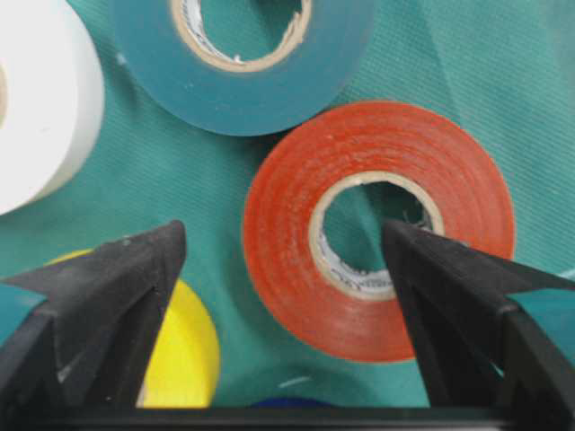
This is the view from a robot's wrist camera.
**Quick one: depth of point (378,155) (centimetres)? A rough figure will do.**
~15 centimetres

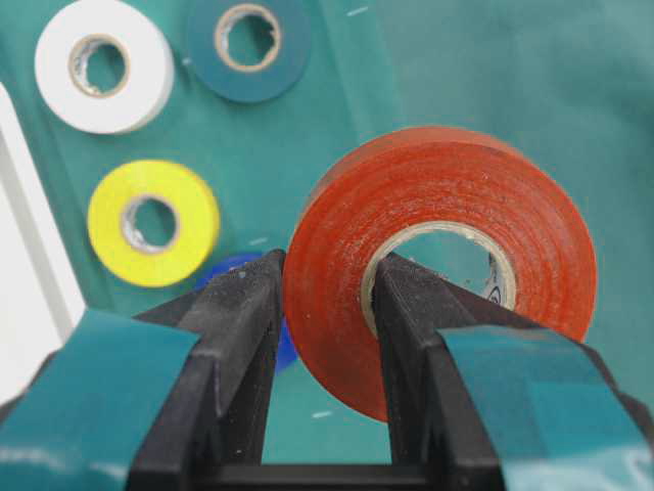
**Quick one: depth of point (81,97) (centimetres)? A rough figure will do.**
~38 centimetres

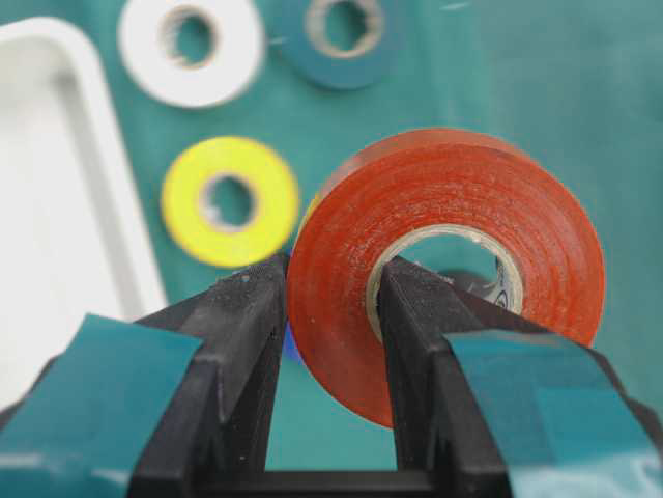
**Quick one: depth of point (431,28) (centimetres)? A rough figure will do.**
~39 centimetres

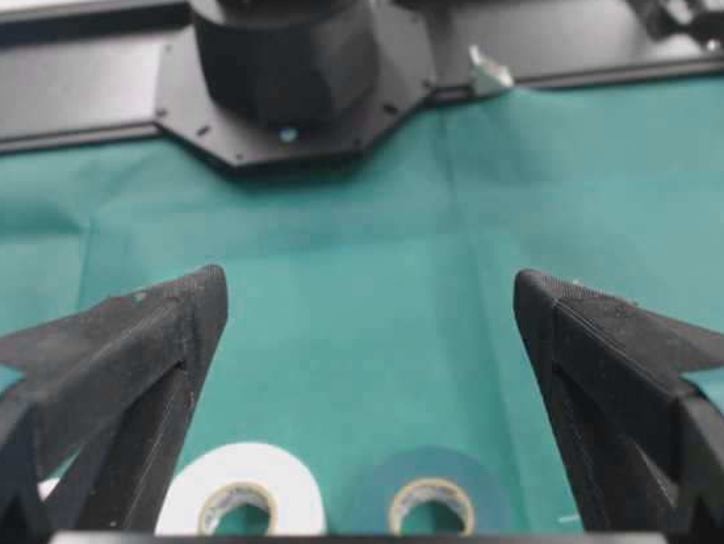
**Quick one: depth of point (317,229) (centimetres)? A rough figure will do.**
~53 centimetres

